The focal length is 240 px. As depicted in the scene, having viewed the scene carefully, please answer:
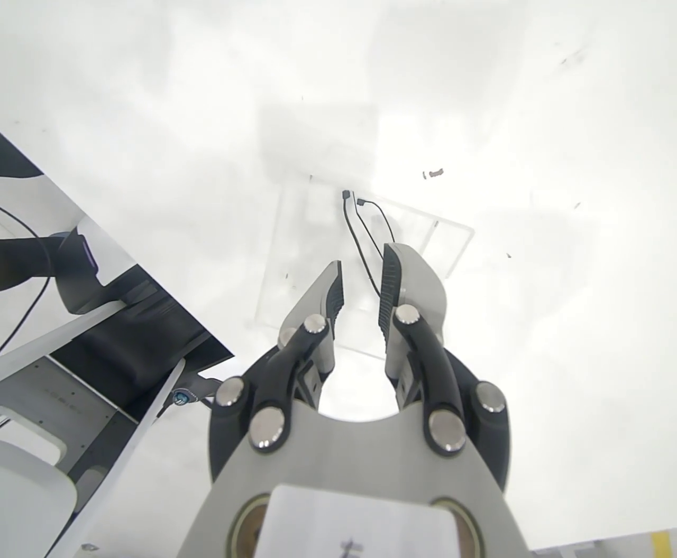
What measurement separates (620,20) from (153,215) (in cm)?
28.1

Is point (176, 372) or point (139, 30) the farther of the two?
point (176, 372)

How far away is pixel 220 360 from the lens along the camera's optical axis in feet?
2.00

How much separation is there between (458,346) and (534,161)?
0.461 ft

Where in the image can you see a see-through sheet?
(423, 233)

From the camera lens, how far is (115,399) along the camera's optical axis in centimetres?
50.7

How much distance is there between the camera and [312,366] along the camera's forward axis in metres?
0.08

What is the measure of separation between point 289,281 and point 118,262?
619 mm

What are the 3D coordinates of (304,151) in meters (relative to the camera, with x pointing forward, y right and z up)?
(0.140, -0.032, 0.065)

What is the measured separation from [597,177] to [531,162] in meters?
0.04

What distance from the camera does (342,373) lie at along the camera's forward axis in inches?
8.17

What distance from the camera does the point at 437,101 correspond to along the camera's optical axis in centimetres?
12.7

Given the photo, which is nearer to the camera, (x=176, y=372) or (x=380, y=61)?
(x=380, y=61)

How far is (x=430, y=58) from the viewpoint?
4.72 inches

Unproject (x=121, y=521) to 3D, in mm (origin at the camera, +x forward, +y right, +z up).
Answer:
(1805, -1851, -2038)

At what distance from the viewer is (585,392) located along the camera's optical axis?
20.4 cm

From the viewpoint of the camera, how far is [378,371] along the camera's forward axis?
0.20 m

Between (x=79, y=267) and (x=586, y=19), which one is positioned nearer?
(x=586, y=19)
